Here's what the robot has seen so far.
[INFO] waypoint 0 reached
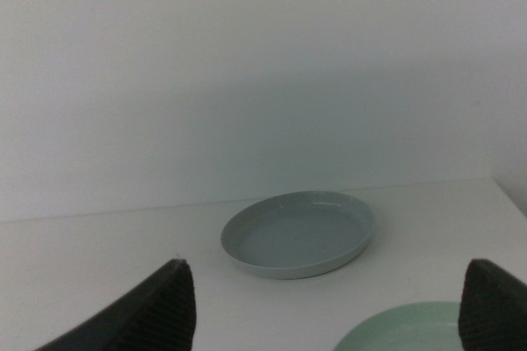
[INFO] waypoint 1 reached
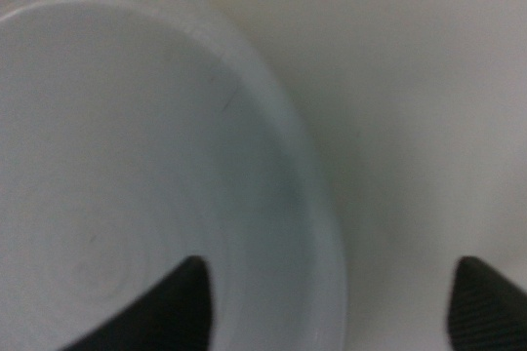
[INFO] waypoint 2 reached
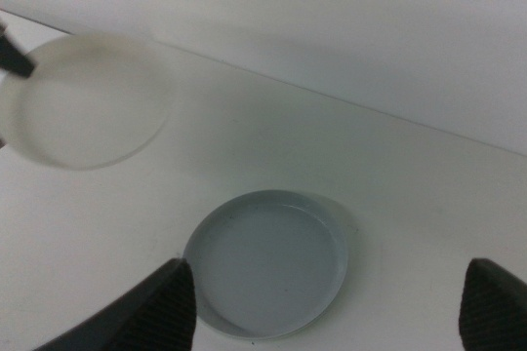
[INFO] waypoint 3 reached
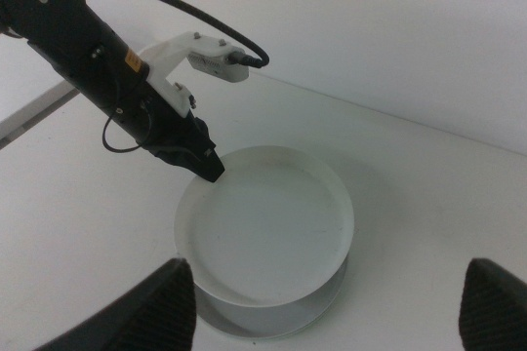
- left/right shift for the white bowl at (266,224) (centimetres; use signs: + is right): -5
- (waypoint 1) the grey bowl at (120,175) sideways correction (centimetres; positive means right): -8
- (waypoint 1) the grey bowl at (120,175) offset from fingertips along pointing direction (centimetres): 6
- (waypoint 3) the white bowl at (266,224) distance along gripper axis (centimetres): 36
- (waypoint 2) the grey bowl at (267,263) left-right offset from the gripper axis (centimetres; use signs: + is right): -5
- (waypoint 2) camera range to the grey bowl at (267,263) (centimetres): 51
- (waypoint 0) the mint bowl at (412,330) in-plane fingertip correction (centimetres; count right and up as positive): 8, -19
